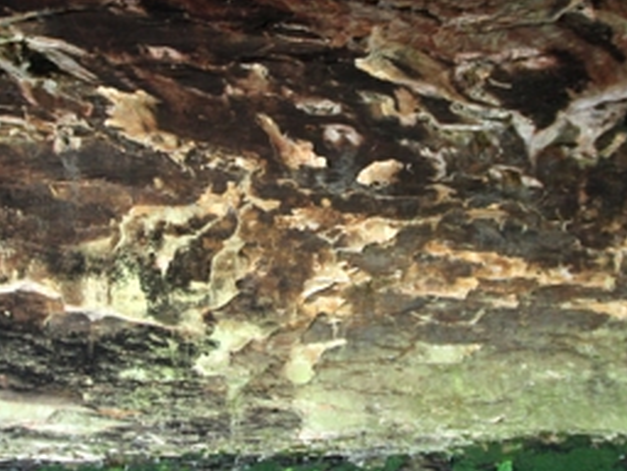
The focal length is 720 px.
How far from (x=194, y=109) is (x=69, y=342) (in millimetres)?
1403

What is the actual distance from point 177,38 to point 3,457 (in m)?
2.65

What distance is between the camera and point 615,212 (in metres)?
3.17

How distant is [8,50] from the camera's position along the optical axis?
251 cm

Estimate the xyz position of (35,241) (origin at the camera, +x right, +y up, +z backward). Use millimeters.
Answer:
(-1235, -20, -3189)

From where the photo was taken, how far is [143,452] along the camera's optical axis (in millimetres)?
3948

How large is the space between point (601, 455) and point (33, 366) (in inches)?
116

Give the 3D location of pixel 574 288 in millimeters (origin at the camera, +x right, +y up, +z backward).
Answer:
(1215, -234, -3420)

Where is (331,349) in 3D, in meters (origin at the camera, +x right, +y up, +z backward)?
(0.09, -0.54, -3.59)

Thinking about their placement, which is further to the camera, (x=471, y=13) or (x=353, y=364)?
(x=353, y=364)

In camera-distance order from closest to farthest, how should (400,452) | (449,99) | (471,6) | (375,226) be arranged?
(471,6), (449,99), (375,226), (400,452)

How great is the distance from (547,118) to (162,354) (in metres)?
2.08

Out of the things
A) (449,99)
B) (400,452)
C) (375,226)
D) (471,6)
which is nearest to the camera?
(471,6)

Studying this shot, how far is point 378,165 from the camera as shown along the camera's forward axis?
298 cm

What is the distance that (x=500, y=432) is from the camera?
3.90 meters

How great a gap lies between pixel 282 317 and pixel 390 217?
735 mm

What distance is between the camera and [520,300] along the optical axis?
3.45m

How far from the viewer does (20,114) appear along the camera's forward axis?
2.78 meters

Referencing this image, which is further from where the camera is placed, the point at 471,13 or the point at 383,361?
the point at 383,361

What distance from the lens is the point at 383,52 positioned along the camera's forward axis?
248cm

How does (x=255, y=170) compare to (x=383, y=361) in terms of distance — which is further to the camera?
(x=383, y=361)

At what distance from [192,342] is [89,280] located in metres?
0.57

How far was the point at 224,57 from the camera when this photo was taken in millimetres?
2527
